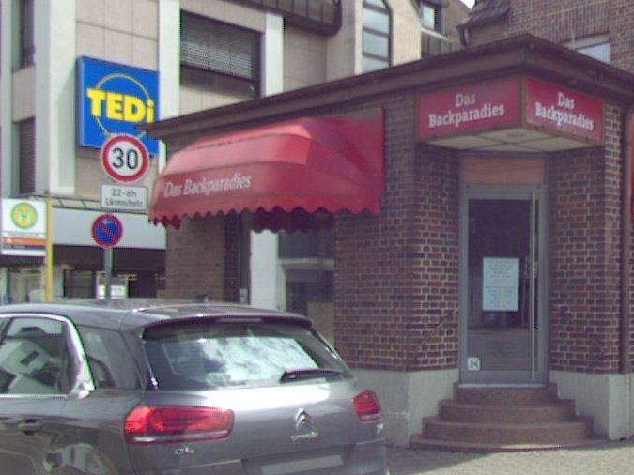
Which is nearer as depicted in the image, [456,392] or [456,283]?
[456,392]

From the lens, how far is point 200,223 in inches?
520

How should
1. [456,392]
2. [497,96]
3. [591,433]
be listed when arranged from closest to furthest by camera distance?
[456,392] → [497,96] → [591,433]

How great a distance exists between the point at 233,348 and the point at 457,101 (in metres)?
6.15

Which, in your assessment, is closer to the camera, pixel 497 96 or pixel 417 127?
pixel 497 96

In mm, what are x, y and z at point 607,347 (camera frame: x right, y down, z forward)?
(3176, 1165, 9888)

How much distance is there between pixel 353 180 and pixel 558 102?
92.3 inches

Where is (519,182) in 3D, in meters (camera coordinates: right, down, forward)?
(2.35, -0.63, 10.67)

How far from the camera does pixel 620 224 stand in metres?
10.1

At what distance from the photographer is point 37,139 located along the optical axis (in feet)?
75.3

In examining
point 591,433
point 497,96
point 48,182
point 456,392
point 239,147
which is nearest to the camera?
point 456,392

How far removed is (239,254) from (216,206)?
6.41 ft

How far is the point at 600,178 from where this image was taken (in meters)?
10.0

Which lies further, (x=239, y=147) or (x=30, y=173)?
(x=30, y=173)

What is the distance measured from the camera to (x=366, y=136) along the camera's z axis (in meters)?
10.5

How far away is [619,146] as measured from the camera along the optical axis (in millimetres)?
10141

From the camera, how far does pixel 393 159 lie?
10.4 metres

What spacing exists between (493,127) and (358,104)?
2108 mm

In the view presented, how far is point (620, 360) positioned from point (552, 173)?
7.26 ft

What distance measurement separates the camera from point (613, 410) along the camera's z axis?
32.0 ft

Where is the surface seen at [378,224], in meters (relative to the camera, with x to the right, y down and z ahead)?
(0.72, -0.13, 10.55)

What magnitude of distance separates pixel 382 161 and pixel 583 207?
2.29 metres

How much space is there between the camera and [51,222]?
16.8 metres
